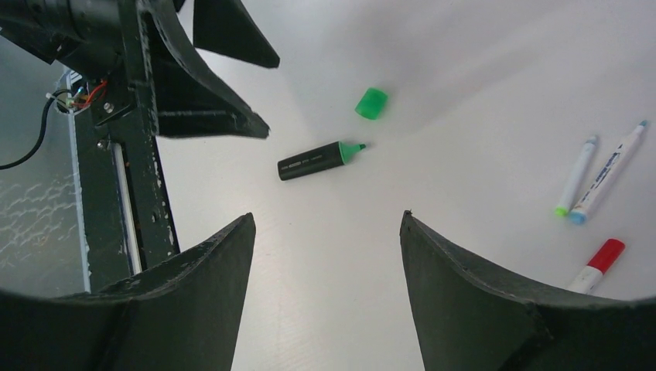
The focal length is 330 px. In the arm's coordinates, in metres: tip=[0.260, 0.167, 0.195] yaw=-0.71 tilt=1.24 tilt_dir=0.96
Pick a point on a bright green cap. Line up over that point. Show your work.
Bright green cap: at (370, 107)
Going straight down, the gripper lands at: (379, 265)
Gap right in the image ≈ -0.002 m
Gap up in the image ≈ 0.166 m
Image right, in the arm's axes = (cos(yaw), sin(yaw)) = (cos(-0.71), sin(-0.71)) = (0.758, -0.652)
Image up, in the arm's axes = (-sin(yaw), cos(yaw)) = (0.652, 0.758)
Move = gap right × image right + gap up × image up = -0.002 × (0.758, -0.652) + 0.166 × (0.652, 0.758) = (0.107, 0.127) m
Goal = tip + move = (0.260, 0.167) + (0.107, 0.127) = (0.367, 0.294) m
Distance to move = √(0.107² + 0.127²) = 0.166 m
Lined up before moving (within 0.02 m)? 0.166 ≥ 0.02, so no
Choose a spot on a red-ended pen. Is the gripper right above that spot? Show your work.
Red-ended pen: at (606, 255)
Going straight down, the gripper lands at: (379, 265)
Gap right in the image ≈ 0.184 m
Gap up in the image ≈ 0.002 m
Image right, in the arm's axes = (cos(yaw), sin(yaw)) = (cos(-0.71), sin(-0.71)) = (0.758, -0.652)
Image up, in the arm's axes = (-sin(yaw), cos(yaw)) = (0.652, 0.758)
Move = gap right × image right + gap up × image up = 0.184 × (0.758, -0.652) + 0.002 × (0.652, 0.758) = (0.141, -0.118) m
Goal = tip + move = (0.260, 0.167) + (0.141, -0.118) = (0.401, 0.049) m
Distance to move = √(0.141² + (-0.118)²) = 0.184 m
Lined up (within 0.02 m)? 0.184 ≥ 0.02, so no
